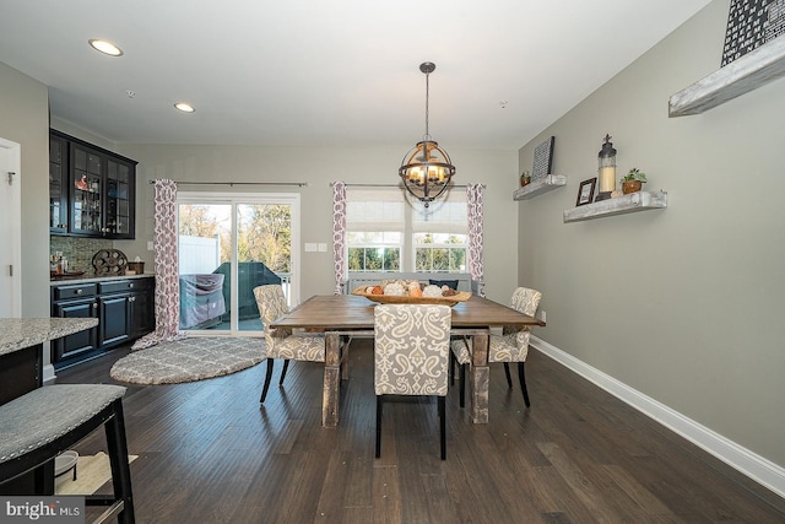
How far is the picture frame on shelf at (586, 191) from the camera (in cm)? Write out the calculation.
Opposite edges: (596, 177), (575, 206)
True span ≈ 32.7 cm
Apparent span = √((596 - 575)² + (206 - 177)²) = 36 px
Focal length ≈ 340 px
Depth = focal length × true span / apparent span = 340 × 32.7 / 36 = 308.8 cm
